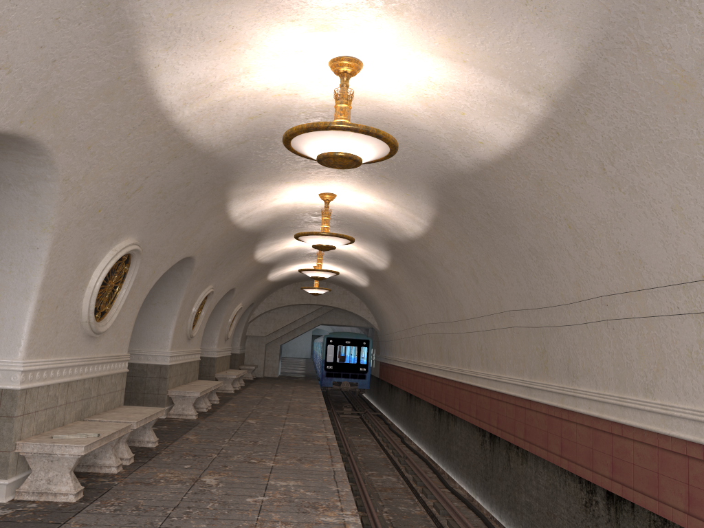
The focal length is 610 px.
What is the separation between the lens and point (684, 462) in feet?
15.8

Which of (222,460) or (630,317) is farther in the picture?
(222,460)

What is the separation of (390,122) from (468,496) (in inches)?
289

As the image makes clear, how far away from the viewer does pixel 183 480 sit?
257 inches

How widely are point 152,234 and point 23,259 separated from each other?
93.4 inches

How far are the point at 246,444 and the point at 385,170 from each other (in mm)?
4492

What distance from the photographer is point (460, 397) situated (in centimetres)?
1180

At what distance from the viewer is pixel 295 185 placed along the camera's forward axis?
9.45 meters

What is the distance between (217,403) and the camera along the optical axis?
46.9ft

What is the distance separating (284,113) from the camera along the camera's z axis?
6458 millimetres

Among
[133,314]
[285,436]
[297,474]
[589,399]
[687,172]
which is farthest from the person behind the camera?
[285,436]

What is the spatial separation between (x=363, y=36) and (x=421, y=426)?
12.8 meters

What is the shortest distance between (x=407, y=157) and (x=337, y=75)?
6.84 feet

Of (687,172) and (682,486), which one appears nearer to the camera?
(687,172)

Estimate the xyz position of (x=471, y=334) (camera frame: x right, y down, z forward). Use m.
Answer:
(2.16, 1.27, 11.02)

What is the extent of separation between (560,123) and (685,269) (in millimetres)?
1489

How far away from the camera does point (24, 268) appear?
5491mm

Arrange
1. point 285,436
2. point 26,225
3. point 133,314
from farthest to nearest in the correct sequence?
point 285,436
point 133,314
point 26,225

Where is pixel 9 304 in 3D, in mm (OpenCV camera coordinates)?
(-3109, 371, 5530)

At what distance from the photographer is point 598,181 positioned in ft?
16.9

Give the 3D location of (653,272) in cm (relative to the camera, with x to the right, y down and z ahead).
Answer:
(249, 7, 504)

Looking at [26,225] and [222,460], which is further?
[222,460]

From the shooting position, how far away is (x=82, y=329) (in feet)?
22.5
